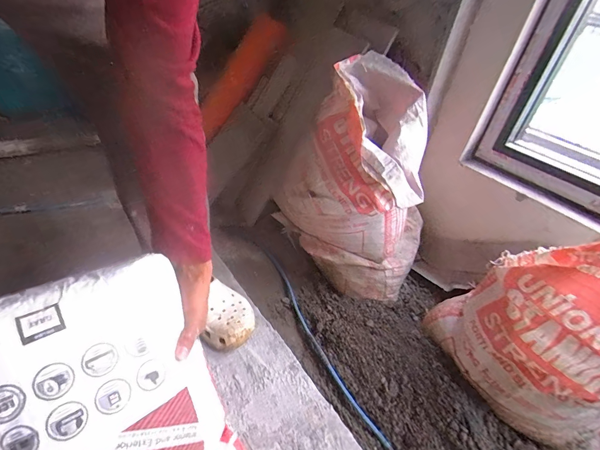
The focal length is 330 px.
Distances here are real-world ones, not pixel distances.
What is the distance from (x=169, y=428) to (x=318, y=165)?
0.527 m

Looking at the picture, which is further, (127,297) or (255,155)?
(255,155)

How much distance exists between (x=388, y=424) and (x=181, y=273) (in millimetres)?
441

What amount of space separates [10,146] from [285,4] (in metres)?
0.979

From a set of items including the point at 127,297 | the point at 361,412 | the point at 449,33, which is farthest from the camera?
the point at 449,33

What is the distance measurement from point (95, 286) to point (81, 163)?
0.984 metres

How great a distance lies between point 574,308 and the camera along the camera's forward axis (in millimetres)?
483

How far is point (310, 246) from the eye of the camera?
2.657 feet

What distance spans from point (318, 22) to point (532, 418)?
3.312ft

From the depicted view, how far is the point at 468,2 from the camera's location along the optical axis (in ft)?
2.044

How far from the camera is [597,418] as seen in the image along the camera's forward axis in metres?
0.551

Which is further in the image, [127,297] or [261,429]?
[261,429]

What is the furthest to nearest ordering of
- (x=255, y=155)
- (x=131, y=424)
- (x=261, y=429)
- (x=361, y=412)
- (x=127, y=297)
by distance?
(x=255, y=155) > (x=361, y=412) > (x=261, y=429) > (x=127, y=297) > (x=131, y=424)

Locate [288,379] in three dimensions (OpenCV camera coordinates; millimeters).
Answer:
(-21, 286, 609)

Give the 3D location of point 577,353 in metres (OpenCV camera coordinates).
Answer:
(0.399, 0.184, 0.473)

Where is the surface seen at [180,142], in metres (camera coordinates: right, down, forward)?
(-0.140, -0.097, 0.387)

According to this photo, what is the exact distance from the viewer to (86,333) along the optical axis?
35.7 cm

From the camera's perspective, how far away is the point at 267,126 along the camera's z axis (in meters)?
0.974

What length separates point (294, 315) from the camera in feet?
2.483

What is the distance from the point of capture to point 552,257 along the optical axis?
52.2cm

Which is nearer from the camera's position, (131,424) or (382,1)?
(131,424)

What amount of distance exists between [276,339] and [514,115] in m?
0.686

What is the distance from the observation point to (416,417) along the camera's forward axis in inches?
22.68
